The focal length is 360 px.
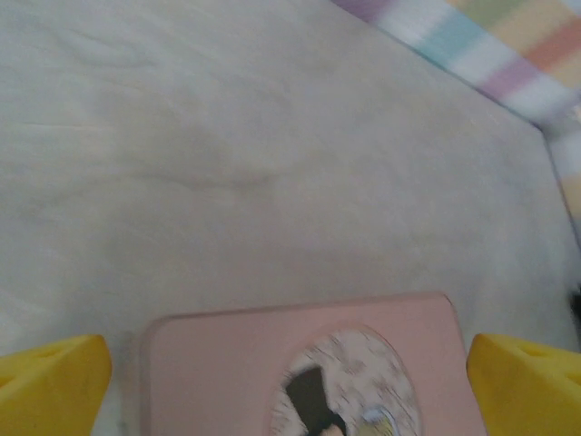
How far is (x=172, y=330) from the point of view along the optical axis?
0.175m

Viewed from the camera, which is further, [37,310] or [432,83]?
[432,83]

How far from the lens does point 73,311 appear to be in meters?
0.230

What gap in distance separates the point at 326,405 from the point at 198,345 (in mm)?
84

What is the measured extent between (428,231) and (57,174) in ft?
1.310

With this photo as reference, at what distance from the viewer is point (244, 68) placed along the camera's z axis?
0.380 meters

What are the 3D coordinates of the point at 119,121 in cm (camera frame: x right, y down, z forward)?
(-13.5, -8.0, 28.9)

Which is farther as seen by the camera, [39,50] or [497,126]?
[497,126]

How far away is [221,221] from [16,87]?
0.178 meters

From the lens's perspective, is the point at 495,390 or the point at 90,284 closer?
the point at 495,390

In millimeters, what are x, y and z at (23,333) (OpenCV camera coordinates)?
(-158, 69, 213)

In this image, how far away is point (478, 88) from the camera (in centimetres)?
69.7

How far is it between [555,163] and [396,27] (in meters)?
0.516

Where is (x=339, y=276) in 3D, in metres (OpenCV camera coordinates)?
(0.053, 0.056, 0.351)

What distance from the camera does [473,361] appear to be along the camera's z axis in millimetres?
95

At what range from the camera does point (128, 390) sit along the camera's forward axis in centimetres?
23.1

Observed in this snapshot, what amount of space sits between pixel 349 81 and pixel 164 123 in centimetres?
26.6

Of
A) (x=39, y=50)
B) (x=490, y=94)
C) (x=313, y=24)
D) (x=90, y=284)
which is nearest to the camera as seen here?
(x=90, y=284)

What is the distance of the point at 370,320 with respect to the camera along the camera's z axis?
24.2 centimetres

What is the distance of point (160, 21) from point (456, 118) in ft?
1.565

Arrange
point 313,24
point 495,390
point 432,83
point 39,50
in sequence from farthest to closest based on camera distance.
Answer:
point 432,83 → point 313,24 → point 39,50 → point 495,390

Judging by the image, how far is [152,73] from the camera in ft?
1.049

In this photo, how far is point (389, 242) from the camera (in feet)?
1.328
